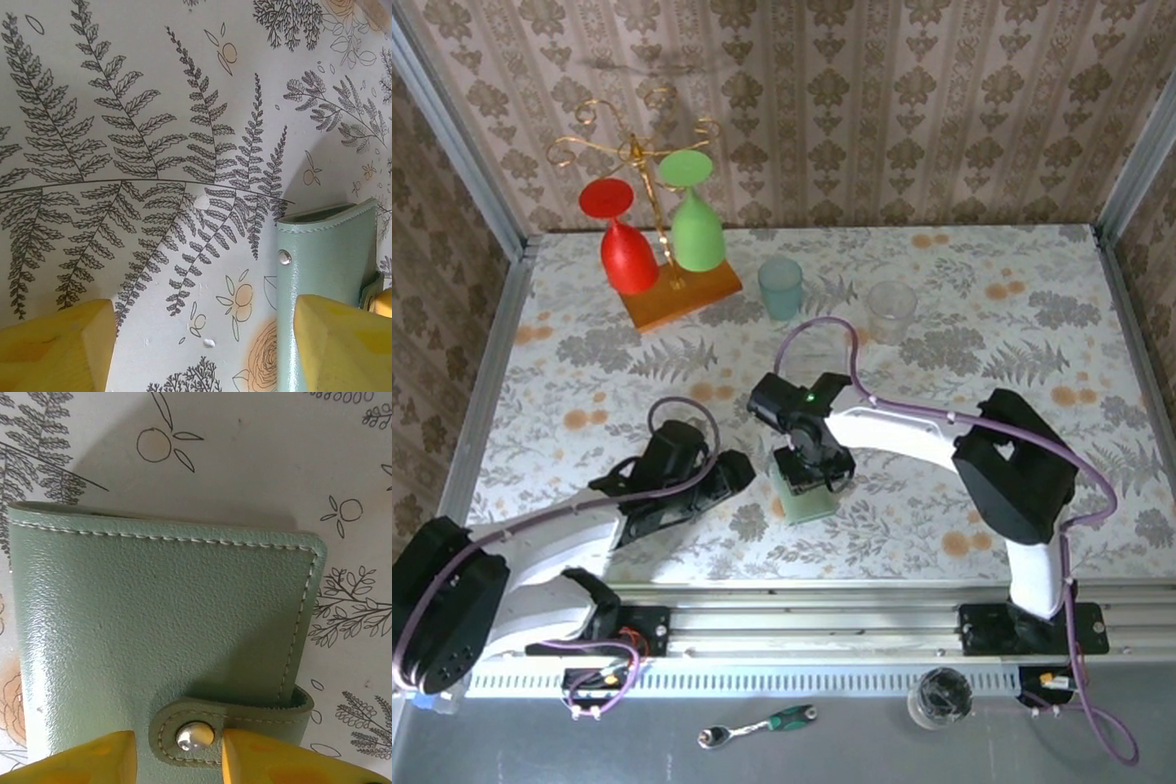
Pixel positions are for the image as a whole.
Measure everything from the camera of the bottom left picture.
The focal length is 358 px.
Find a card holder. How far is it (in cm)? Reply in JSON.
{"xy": [164, 611], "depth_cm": 8.3}
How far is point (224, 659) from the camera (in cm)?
8.7
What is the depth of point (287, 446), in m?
0.09
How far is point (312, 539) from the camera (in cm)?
7.8
